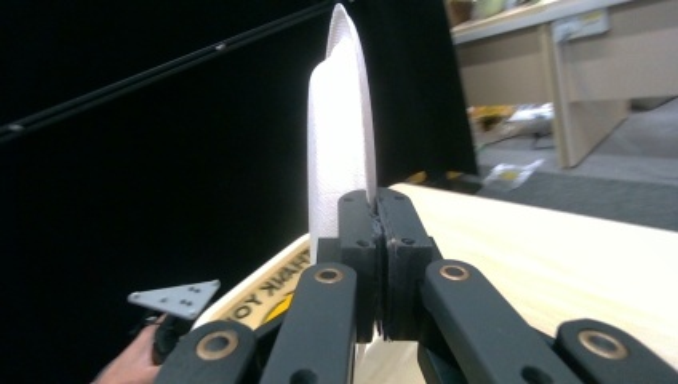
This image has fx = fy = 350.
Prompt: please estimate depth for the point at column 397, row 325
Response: About 8.2 cm

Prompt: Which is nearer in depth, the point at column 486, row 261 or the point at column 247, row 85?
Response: The point at column 486, row 261

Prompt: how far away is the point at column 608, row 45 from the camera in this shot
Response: About 126.3 cm

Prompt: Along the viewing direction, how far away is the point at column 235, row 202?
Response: About 123.8 cm

